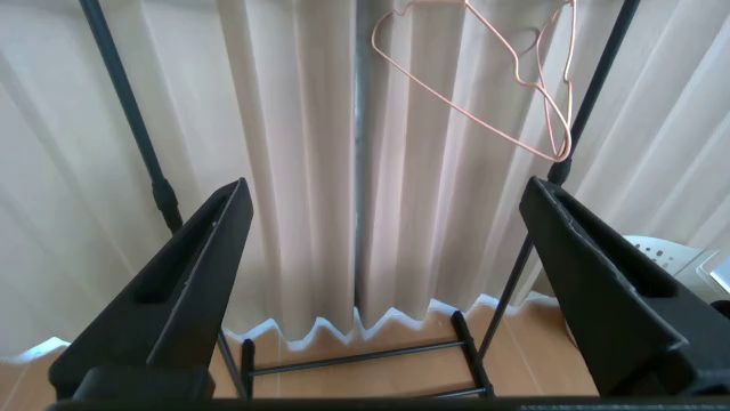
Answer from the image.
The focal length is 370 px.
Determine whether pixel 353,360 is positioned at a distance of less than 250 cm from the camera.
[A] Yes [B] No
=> A
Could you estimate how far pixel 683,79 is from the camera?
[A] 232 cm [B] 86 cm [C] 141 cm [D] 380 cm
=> B
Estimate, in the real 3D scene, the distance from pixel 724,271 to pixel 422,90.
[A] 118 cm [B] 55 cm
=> A
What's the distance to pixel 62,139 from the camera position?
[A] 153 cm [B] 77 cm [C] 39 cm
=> B
